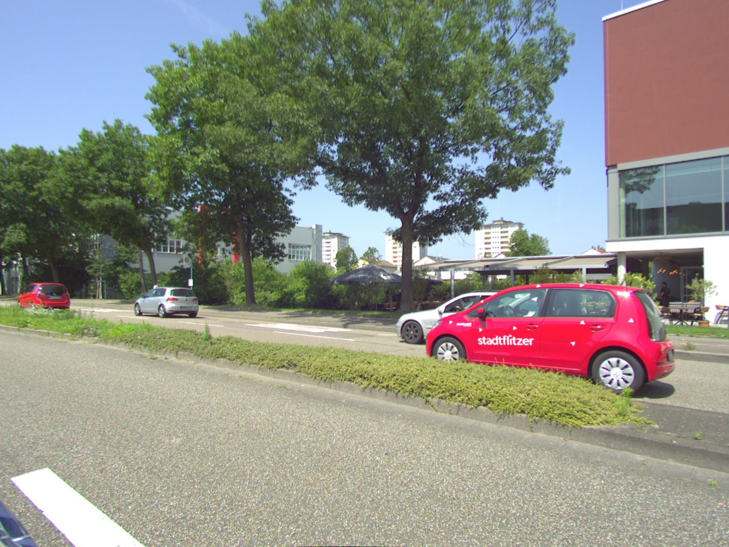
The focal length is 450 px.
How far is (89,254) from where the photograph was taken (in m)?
50.4

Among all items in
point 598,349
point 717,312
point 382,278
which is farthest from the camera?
point 382,278

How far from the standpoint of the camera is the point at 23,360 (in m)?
8.48

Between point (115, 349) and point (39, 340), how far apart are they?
3744 mm

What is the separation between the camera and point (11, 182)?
45627 millimetres

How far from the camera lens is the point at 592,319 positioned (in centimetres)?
627

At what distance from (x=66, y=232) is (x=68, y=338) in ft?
145

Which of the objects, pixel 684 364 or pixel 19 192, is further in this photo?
pixel 19 192

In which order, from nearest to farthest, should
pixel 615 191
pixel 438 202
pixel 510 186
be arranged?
1. pixel 510 186
2. pixel 438 202
3. pixel 615 191

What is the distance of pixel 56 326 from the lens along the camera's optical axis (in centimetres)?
1245

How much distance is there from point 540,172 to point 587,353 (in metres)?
13.0

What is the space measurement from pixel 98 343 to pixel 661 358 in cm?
1096

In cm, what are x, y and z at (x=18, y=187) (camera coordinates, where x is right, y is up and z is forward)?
(-3480, 840, 4423)

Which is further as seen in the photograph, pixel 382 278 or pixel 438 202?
pixel 382 278

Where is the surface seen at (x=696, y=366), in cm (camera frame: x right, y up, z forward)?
(383, -104, 543)

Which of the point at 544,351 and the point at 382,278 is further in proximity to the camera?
the point at 382,278

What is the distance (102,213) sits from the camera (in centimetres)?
3118

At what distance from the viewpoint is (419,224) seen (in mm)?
22031

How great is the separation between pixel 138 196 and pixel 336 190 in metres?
20.6

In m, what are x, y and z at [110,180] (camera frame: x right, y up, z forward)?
(-18.41, 6.53, 32.18)

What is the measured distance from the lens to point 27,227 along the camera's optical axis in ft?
154

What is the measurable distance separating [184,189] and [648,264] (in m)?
27.2

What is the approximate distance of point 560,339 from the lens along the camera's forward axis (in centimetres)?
640
